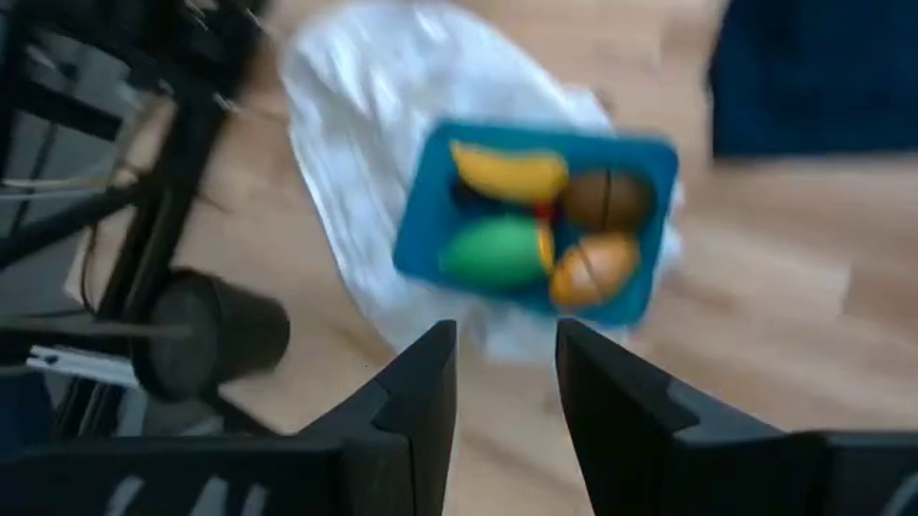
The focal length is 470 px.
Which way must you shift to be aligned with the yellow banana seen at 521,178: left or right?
Right

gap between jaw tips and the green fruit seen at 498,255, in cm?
23.8 cm

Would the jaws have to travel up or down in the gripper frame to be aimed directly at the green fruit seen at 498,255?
Down

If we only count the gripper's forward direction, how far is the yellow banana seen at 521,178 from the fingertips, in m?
0.264 m

